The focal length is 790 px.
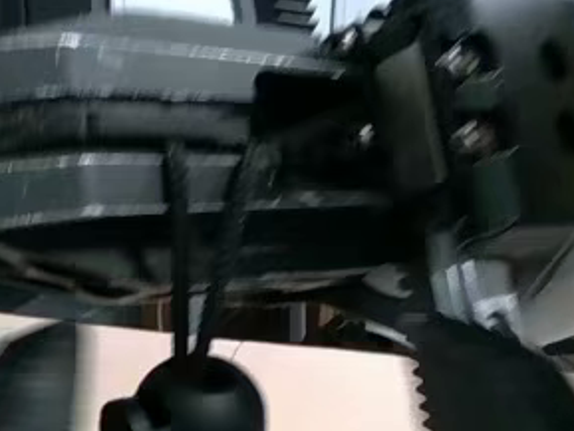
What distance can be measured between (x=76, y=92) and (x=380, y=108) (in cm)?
4.4

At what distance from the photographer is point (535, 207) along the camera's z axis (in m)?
0.111

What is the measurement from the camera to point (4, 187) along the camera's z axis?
0.273ft

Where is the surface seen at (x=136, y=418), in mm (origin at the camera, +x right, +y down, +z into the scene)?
(-19, 25, 94)

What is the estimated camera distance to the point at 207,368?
9.7 centimetres

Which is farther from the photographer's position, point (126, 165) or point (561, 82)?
point (561, 82)

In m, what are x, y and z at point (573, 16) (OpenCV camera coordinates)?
(0.041, -0.029, 0.124)

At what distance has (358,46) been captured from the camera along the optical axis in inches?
4.42

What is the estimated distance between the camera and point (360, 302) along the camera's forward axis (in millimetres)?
128

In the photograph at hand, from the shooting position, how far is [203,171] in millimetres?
98

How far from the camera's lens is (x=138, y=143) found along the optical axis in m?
0.092

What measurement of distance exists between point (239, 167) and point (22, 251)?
30mm

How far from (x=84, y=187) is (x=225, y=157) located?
2.1 cm

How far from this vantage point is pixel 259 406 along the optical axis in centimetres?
10.1

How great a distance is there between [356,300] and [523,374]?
0.149 ft

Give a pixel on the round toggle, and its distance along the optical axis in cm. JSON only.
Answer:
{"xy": [179, 418], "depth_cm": 9.4}

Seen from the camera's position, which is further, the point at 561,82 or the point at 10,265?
the point at 561,82
